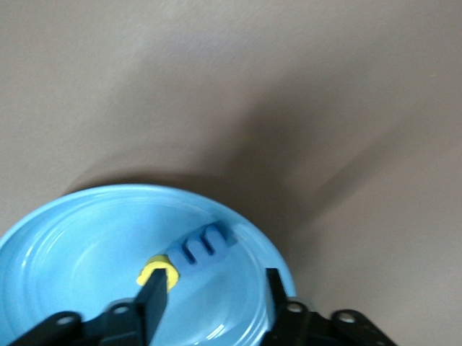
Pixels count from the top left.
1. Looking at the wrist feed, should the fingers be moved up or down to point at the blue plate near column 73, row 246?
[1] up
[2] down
1
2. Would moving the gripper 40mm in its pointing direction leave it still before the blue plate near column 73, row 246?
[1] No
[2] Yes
1
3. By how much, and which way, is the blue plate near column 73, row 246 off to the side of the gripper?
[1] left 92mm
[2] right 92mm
1
